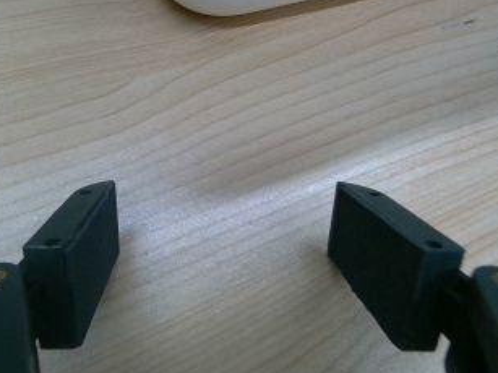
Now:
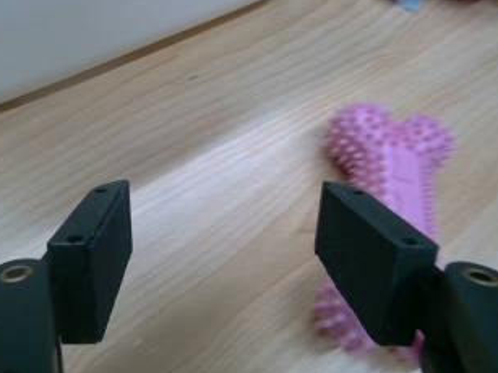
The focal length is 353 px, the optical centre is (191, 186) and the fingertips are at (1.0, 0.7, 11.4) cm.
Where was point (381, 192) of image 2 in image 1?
out of view
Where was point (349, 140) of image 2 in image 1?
out of view
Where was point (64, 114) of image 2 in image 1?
[308, 40]
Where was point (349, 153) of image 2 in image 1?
out of view
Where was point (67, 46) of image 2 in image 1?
out of view
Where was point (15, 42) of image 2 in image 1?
out of view
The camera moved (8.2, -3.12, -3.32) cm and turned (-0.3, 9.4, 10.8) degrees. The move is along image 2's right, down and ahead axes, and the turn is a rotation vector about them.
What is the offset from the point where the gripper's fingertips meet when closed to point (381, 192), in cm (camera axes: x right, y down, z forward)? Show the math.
In image 1: out of view, so can't triangulate
Depth by eye ≈ 15.1 cm
Right of the camera = (x - centre x) · depth / focal length = (381 - 191) · 15.1 / 353 = 8.1 cm
Down from the camera = (y - centre y) · depth / focal length = (192 - 186) · 15.1 / 353 = 0.3 cm
From the fingertips = (right, down, depth) - fingertips = (8.1, 0.3, 15.1) - (1.0, 0.7, 11.4) = (7.1, -0.4, 3.7) cm
Between the fingers? no
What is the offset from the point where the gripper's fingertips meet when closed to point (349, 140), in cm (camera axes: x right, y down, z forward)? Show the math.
In image 1: out of view, so can't triangulate
Depth by eye ≈ 16.9 cm
Right of the camera = (x - centre x) · depth / focal length = (349 - 191) · 16.9 / 353 = 7.6 cm
Down from the camera = (y - centre y) · depth / focal length = (140 - 186) · 16.9 / 353 = -2.2 cm
From the fingertips = (right, down, depth) - fingertips = (7.6, -2.2, 16.9) - (1.0, 0.7, 11.4) = (6.6, -2.9, 5.5) cm
Between the fingers? no
